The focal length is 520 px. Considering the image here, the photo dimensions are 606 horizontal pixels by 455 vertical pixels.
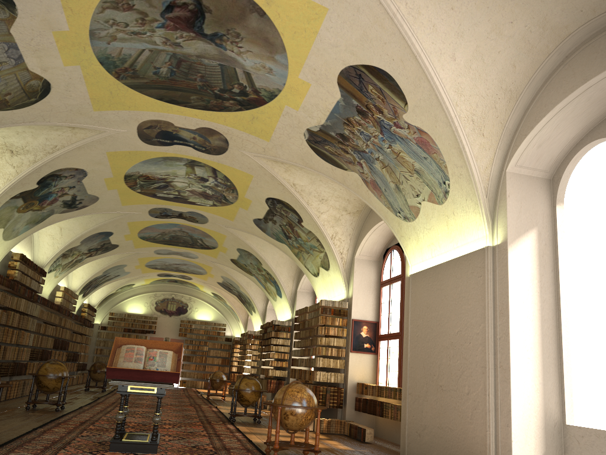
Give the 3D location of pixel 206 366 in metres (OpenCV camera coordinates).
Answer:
(-7.07, 9.43, 38.55)

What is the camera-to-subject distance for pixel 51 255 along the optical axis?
71.3 feet

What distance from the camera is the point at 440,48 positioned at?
26.8ft

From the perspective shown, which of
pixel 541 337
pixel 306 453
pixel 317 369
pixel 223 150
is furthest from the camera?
pixel 317 369

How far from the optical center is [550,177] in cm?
927

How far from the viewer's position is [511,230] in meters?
8.85

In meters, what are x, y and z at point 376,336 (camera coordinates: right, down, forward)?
(2.26, 3.02, 16.06)

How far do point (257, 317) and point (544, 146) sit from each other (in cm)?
2550

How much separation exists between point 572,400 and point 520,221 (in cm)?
296

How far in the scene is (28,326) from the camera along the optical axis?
782 inches

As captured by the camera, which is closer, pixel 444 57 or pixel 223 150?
pixel 444 57

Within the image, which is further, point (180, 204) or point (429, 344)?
point (180, 204)

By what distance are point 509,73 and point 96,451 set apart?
928 cm

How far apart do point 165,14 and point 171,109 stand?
3.63m

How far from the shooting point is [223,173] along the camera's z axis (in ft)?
53.3

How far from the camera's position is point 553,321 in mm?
8635

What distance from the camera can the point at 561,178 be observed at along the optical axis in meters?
9.04

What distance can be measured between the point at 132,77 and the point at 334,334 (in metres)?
9.06

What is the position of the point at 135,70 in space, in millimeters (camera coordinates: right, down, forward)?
(-3495, -3492, 10970)

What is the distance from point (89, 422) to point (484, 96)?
11.5 meters

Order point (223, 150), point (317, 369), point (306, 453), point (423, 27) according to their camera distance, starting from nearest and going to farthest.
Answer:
point (423, 27), point (306, 453), point (223, 150), point (317, 369)

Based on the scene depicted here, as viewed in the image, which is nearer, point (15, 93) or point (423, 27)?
point (423, 27)

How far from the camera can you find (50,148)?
13.9 meters
